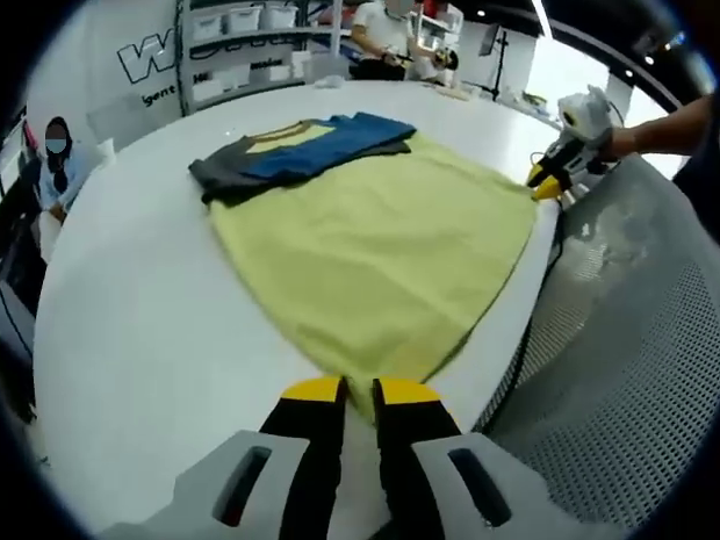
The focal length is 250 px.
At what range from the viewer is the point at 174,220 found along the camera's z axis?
20.8cm

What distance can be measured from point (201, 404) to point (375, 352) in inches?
4.26

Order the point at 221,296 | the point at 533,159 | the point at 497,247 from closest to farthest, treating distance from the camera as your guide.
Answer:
the point at 221,296, the point at 497,247, the point at 533,159

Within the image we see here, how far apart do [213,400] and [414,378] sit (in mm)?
115

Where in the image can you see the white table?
(129, 325)

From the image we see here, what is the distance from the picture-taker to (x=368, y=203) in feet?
0.750

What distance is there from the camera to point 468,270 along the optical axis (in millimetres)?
180

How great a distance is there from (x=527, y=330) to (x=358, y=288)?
13.5cm

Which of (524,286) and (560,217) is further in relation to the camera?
(560,217)

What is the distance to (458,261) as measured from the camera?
0.605ft

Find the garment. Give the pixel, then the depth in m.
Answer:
(297, 157), 0.280 m

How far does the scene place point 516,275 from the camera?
0.181 m

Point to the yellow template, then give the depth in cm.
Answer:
(373, 238), 19.5 cm

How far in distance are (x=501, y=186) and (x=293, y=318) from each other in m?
0.309

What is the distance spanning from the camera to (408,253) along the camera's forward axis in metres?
0.186

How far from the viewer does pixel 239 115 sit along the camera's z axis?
1.707 ft

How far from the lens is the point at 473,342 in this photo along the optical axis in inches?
5.60

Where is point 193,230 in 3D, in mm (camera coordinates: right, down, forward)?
(-162, -38, 198)

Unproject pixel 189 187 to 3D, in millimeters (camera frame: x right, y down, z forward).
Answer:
(-223, -106, 253)

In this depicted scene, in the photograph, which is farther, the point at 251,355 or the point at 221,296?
the point at 221,296
